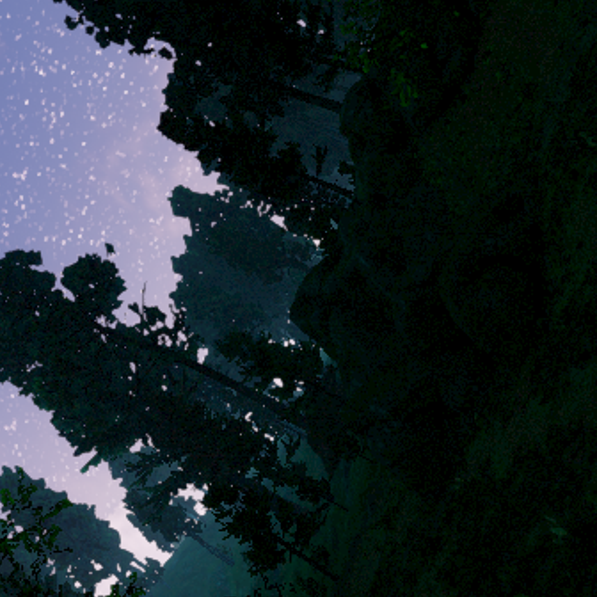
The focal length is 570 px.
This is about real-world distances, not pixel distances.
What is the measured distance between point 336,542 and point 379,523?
26.2 meters

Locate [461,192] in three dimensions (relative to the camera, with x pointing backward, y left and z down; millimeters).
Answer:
(-29440, -7506, -4829)

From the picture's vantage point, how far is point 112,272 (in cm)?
6916

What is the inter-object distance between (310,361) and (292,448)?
12.2m

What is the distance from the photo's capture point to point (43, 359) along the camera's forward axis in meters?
71.4

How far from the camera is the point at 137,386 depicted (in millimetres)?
74562

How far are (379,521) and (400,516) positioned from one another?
15.0 feet

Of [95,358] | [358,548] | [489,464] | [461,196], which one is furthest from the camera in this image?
[95,358]

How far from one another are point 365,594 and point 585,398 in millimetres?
18823

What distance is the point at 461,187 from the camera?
96.3ft

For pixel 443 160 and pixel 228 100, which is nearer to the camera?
pixel 443 160

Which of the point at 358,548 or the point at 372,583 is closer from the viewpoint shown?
the point at 372,583

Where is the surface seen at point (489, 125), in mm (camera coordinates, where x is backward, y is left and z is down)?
(-26361, -7735, -7032)

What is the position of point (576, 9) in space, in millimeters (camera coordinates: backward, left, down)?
(-21996, -9023, -9431)

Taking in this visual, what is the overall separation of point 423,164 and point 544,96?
868 centimetres

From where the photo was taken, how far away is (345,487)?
59.1 meters

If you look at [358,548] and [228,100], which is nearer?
[358,548]

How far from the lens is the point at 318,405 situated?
68.6m

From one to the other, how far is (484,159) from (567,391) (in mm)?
14395

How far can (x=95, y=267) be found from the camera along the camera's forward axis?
6761 centimetres

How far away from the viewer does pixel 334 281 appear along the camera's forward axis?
3919 cm

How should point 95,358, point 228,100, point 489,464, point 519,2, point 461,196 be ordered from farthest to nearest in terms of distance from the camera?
point 95,358
point 228,100
point 461,196
point 519,2
point 489,464

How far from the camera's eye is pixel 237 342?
6361cm
